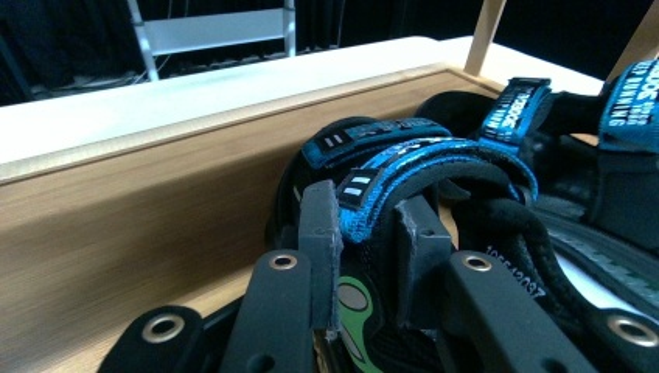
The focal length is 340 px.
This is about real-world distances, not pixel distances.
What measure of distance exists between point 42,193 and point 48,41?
207.4 cm

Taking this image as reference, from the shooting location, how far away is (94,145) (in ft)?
0.811

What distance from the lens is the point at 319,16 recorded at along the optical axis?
6.588 feet

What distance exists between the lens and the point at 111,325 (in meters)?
0.147

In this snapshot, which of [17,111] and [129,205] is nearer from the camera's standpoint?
[129,205]

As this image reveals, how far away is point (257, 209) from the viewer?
20.8 centimetres

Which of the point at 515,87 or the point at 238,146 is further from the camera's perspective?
the point at 238,146

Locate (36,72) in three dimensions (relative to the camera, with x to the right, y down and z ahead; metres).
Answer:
(-1.514, -0.592, 1.730)

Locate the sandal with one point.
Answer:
[591, 156]

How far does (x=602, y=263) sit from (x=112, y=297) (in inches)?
8.41

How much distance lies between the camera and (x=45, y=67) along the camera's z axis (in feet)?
5.719

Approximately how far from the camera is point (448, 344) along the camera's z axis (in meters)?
0.070

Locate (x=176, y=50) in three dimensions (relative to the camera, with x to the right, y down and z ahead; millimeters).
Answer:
(-766, -682, 1678)

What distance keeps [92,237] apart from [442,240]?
0.191 metres

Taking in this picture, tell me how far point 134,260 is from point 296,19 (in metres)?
2.086

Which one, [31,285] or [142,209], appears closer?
[31,285]

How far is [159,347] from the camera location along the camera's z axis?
0.053 meters

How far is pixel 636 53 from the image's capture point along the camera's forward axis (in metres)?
0.263
